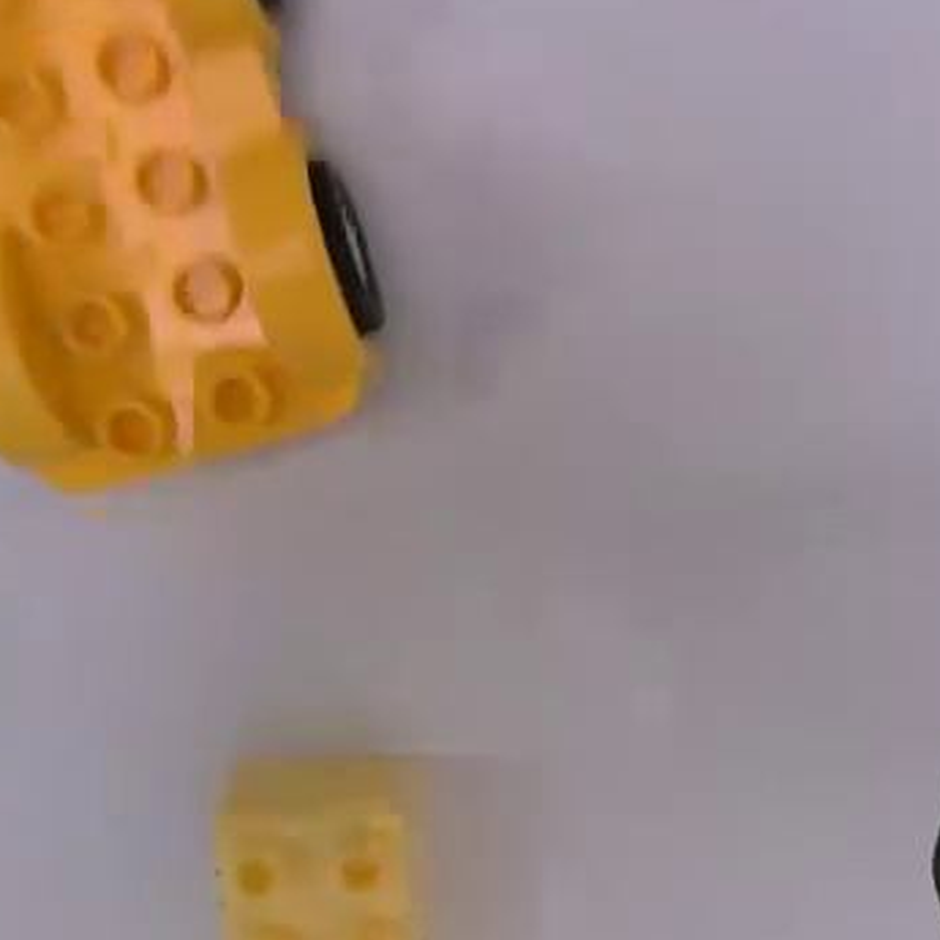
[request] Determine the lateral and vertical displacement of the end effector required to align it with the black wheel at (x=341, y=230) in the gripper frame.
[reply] left by 1.1 centimeters; up by 3.4 centimeters
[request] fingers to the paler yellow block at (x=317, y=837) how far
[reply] 7.6 centimeters
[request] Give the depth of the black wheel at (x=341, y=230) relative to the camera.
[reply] 14.5 centimeters
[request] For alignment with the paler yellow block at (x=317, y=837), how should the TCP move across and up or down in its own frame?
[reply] left by 1.6 centimeters; down by 5.5 centimeters
